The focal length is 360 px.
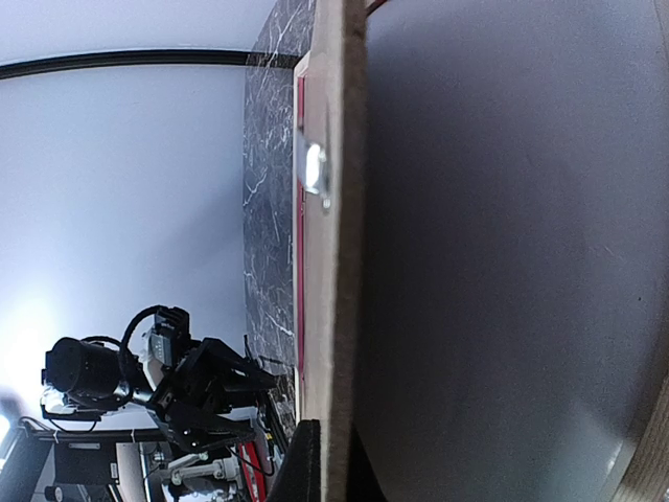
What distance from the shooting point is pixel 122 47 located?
661 mm

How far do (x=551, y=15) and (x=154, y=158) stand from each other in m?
0.847

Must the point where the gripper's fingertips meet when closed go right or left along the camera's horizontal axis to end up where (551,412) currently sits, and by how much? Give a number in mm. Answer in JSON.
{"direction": "right", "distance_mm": 81}

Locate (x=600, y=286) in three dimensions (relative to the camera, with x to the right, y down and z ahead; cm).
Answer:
(8.6, 1.1, 8.8)

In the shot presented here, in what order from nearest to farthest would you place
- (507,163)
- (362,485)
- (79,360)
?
1. (362,485)
2. (507,163)
3. (79,360)

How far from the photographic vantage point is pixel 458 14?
0.431 feet

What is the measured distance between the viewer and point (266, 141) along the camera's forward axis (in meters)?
0.550

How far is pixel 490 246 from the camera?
0.443ft

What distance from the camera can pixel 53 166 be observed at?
681mm

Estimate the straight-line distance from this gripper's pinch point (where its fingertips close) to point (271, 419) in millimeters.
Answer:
622

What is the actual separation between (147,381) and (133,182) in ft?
1.950

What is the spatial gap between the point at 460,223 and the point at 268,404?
1.995ft

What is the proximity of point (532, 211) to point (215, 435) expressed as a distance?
324mm

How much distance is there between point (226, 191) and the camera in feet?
2.727

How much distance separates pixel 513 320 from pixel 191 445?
311 millimetres

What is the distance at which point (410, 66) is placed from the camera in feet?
0.569

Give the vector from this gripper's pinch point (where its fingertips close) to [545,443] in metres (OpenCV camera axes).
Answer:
(0.082, 0.020, 0.009)

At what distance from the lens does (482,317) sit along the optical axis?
0.461 ft

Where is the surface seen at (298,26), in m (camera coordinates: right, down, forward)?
(-0.031, -0.265, 0.365)

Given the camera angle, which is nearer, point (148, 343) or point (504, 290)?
point (504, 290)

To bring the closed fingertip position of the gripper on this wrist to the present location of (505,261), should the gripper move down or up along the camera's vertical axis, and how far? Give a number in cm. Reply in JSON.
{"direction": "up", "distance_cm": 4.8}

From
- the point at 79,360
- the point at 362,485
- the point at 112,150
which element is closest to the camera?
the point at 362,485

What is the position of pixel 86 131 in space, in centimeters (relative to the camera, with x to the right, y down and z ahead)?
(-57.7, -29.0, 70.0)

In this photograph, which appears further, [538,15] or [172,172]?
[172,172]

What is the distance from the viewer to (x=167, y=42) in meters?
0.677

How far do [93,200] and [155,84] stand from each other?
318mm
